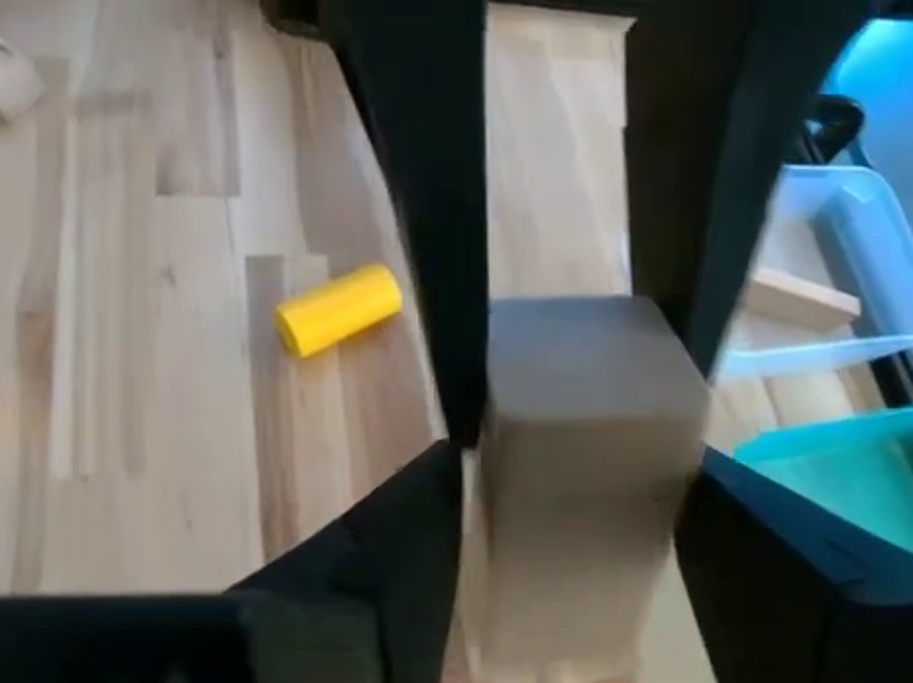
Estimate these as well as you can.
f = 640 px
> In a straight line, how far is the plain tan block seen at x=590, y=450 from the fingertips in m? Format: JSON
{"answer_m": 0.024}
